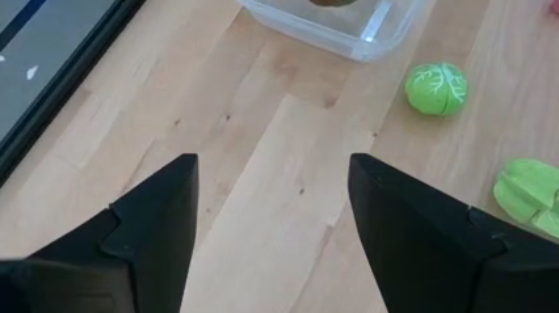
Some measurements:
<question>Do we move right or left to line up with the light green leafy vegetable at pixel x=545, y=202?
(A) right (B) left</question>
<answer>(A) right</answer>
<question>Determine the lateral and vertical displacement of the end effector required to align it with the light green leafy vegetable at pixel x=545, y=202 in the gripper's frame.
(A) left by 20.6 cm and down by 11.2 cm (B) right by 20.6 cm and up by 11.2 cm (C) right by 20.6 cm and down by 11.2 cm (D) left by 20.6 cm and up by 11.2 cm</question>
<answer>(C) right by 20.6 cm and down by 11.2 cm</answer>
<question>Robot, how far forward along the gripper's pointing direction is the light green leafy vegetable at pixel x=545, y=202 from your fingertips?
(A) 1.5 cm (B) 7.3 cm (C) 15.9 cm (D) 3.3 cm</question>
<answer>(C) 15.9 cm</answer>
